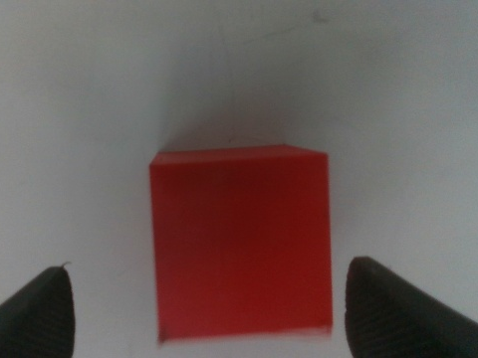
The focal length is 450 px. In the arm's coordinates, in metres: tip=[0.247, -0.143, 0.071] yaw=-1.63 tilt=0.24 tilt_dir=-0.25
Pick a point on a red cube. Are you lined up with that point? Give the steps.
Red cube: pixel (241, 239)
Going straight down, the gripper lands at: (213, 283)
Error right in the picture ≈ 0.008 m
Error up in the picture ≈ 0.012 m
Picture right, in the arm's axes = (cos(yaw), sin(yaw)) = (cos(-1.63), sin(-1.63)) = (-0.059, -0.998)
Picture up, in the arm's axes = (-sin(yaw), cos(yaw)) = (0.998, -0.059)
Move = error right × picture right + error up × picture up = 0.008 × (-0.059, -0.998) + 0.012 × (0.998, -0.059) = (0.012, -0.009) m
New position = tip + move = (0.247, -0.143) + (0.012, -0.009) = (0.259, -0.152) m
Distance to move = √(0.012² + (-0.009)²) = 0.015 m
Lined up (within 0.02 m)? 0.015 < 0.02, so yes
